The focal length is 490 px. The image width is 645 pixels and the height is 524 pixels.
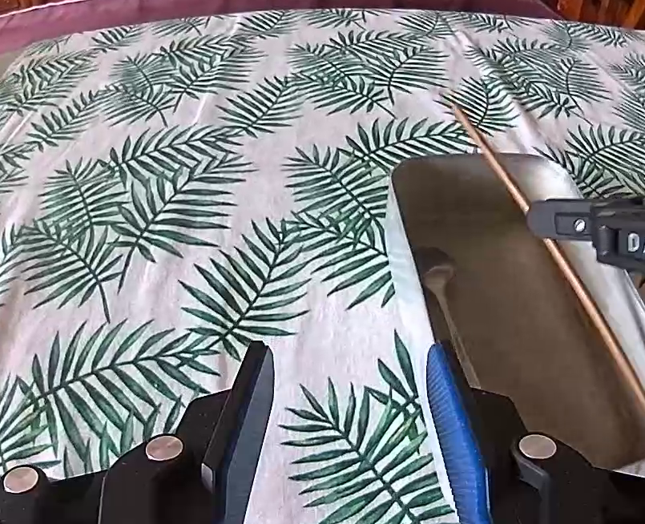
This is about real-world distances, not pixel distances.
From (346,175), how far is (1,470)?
1.012 ft

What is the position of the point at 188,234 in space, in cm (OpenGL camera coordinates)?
(-9.1, 1.8, -32.8)

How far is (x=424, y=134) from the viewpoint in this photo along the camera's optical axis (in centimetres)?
40.7

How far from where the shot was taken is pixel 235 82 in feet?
1.532

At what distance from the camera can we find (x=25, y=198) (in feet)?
1.158

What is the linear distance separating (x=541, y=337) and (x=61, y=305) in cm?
29.8

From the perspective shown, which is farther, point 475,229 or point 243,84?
point 243,84

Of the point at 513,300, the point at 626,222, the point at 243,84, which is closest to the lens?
the point at 626,222

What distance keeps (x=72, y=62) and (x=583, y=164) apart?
1.920ft

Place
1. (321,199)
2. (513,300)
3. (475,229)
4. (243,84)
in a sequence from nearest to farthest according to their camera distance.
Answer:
1. (513,300)
2. (475,229)
3. (321,199)
4. (243,84)

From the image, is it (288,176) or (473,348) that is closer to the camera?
(473,348)

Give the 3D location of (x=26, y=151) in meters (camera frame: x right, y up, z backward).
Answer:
(-0.283, 0.099, -0.400)

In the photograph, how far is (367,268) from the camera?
0.308 meters

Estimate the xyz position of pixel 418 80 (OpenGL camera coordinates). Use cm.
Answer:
(9.6, 18.3, -46.8)

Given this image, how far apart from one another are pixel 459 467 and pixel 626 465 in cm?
19.7

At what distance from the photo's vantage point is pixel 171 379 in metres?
0.256

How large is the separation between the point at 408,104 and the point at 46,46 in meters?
0.512

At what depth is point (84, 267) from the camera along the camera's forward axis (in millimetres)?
309

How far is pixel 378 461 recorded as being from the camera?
0.744ft

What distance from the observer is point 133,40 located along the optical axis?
55.4 centimetres

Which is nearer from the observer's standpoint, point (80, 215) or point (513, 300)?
point (513, 300)

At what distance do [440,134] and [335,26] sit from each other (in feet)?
0.852

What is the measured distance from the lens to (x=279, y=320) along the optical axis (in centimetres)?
28.3
